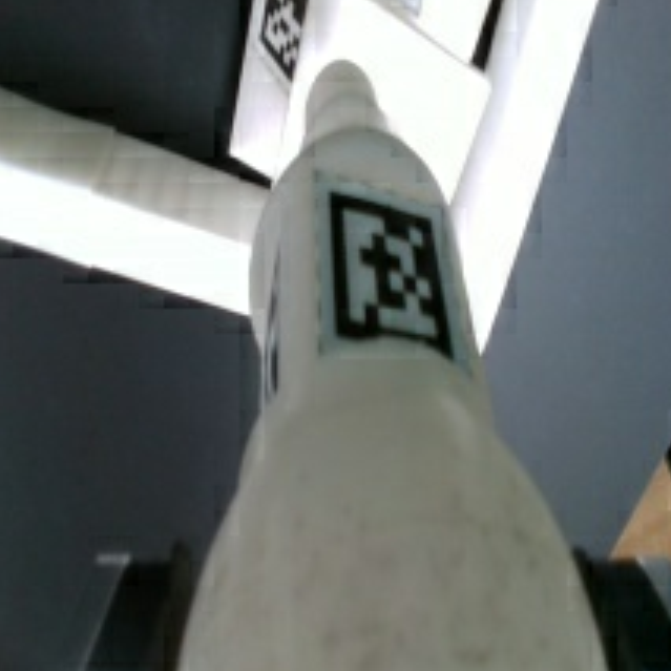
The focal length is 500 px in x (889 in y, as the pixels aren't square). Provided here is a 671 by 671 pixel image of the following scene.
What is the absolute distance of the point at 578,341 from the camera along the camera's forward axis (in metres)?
0.266

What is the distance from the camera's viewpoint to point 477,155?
207 millimetres

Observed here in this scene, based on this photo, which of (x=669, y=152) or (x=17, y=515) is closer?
(x=669, y=152)

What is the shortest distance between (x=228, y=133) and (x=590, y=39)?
0.157 metres

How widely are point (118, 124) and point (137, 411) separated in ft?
0.314

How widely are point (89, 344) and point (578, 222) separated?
0.247 meters

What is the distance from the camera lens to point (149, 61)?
20.9cm

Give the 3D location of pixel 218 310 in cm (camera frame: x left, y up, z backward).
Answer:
(5.9, 0.7, -25.4)

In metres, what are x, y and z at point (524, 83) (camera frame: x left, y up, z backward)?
(-0.070, 0.052, -0.183)

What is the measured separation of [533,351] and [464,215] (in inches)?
3.24

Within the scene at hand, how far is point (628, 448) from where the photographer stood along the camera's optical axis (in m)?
0.297

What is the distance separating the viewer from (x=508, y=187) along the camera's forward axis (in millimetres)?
198

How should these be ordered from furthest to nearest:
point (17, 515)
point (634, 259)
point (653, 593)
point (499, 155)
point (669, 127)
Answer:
1. point (17, 515)
2. point (634, 259)
3. point (669, 127)
4. point (499, 155)
5. point (653, 593)

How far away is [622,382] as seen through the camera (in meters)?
0.278

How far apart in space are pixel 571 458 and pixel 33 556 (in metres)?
0.333

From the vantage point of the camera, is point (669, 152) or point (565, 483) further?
point (565, 483)

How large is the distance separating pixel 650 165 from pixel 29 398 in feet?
1.049

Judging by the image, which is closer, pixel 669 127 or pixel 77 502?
pixel 669 127

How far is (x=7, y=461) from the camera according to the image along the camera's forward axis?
0.286 m

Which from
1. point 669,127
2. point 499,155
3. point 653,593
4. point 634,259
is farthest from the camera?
point 634,259

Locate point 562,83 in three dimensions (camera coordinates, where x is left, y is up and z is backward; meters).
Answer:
(-0.084, 0.053, -0.183)

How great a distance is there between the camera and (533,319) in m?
0.261

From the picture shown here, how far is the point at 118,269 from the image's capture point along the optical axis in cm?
20.6
